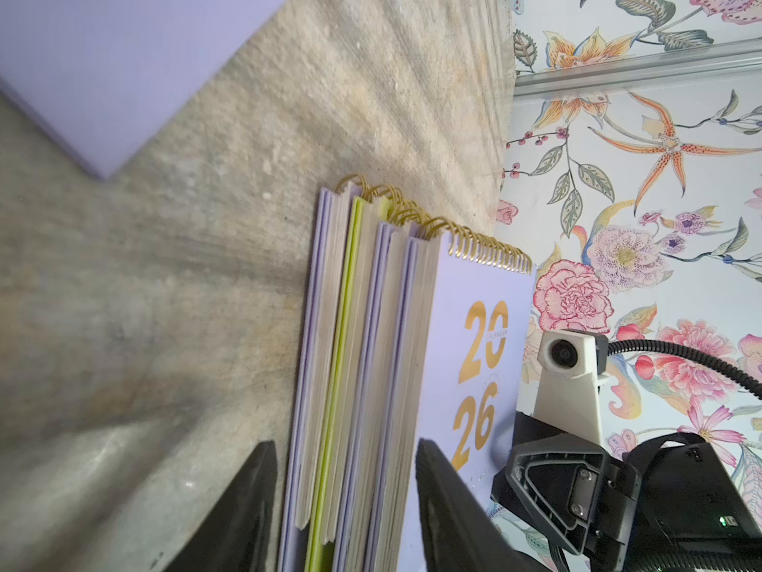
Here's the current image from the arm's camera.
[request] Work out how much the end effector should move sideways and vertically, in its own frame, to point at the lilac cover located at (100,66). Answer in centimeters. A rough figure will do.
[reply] The gripper should go 5cm left and 9cm up.
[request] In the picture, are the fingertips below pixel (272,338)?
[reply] Yes.
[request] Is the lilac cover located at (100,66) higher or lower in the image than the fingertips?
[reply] In the image, the lilac cover located at (100,66) appears higher than the fingertips.
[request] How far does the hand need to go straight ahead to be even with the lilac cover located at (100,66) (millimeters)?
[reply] 14mm more.
